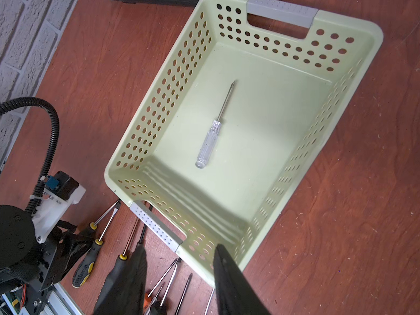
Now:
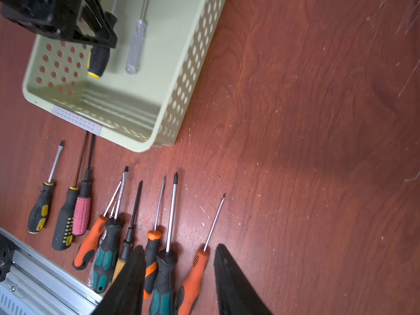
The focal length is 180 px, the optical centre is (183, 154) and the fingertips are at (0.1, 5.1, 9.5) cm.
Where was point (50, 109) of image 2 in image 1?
[128, 203]
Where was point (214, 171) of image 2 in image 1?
[270, 295]
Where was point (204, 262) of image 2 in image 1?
out of view
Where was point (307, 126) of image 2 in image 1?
[383, 288]
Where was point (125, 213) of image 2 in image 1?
[169, 299]
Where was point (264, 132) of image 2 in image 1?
[332, 276]
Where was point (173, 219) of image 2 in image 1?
out of view
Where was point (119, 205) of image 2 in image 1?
[167, 291]
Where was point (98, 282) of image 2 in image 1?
out of view
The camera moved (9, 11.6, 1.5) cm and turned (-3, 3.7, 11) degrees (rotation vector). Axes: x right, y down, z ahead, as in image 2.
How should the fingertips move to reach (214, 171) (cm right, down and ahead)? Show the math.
In image 1: (270, 295)
Lens distortion: small, but non-square pixels can throw off triangulation
Depth ~ 24.0 cm
Right of the camera = (x - centre x) * depth / focal length = (214 - 183) * 24.0 / 180 = 4.1 cm
Down from the camera = (y - centre y) * depth / focal length = (171 - 154) * 24.0 / 180 = 2.3 cm
Offset = (right, down, depth) - fingertips = (4.1, 2.3, 24.0) - (0.1, 5.1, 9.5) = (4.0, -2.8, 14.5) cm
Between the fingers? no
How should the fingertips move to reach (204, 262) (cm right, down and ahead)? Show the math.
In image 1: out of view, so can't triangulate
Depth ~ 22.9 cm
Right of the camera ~ 2.6 cm
Down from the camera ~ 12.8 cm
Offset = (right, down, depth) - fingertips = (2.6, 12.8, 22.9) - (0.1, 5.1, 9.5) = (2.5, 7.7, 13.4) cm
Between the fingers? no
